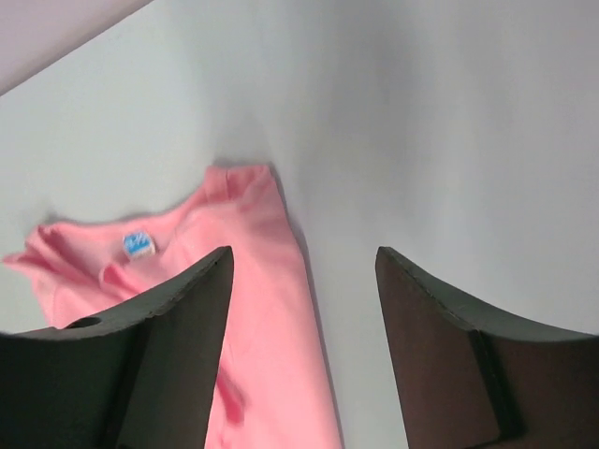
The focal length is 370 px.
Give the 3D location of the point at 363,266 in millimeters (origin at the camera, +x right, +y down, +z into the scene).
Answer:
(33, 22, 206)

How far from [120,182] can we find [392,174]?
0.188 metres

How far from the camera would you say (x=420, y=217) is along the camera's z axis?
191 millimetres

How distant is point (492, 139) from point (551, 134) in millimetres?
25

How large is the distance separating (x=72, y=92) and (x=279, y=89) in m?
0.162

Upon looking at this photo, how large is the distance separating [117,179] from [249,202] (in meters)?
0.108

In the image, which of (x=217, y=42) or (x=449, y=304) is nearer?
(x=449, y=304)

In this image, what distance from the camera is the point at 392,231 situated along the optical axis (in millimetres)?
197

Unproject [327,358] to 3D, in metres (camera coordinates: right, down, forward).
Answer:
(0.013, 0.083, 0.227)

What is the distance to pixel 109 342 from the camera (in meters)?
0.058

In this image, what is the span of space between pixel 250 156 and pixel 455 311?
0.166 m

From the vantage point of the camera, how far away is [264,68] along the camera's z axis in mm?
203

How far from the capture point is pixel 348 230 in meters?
0.205

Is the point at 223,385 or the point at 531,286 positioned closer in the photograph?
the point at 531,286

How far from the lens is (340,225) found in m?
0.206

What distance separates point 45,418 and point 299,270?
176 millimetres

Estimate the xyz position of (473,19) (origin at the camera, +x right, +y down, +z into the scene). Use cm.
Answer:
(7.8, -9.8, 16.6)

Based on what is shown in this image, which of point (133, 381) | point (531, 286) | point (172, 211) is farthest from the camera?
point (172, 211)

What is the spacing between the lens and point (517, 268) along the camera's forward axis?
179 millimetres

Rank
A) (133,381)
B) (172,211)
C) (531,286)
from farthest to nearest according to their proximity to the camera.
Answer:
(172,211) > (531,286) > (133,381)

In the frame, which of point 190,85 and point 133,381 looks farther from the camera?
point 190,85

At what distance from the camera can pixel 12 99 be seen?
0.276m

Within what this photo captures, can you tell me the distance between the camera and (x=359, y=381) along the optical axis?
0.220 metres
